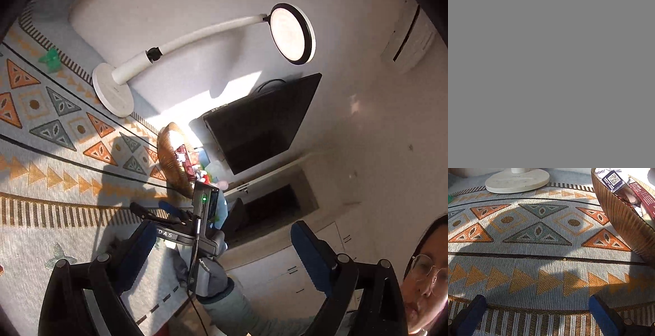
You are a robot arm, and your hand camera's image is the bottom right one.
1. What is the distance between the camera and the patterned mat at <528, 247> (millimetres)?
Around 143 millimetres
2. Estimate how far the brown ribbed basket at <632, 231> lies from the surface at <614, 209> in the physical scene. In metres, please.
Around 0.029 metres
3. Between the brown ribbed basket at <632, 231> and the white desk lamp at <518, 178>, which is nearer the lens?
The brown ribbed basket
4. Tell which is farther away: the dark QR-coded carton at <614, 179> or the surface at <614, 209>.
The surface at <614, 209>
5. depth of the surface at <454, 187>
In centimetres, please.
Around 26.4 centimetres
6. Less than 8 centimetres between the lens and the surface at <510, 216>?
No
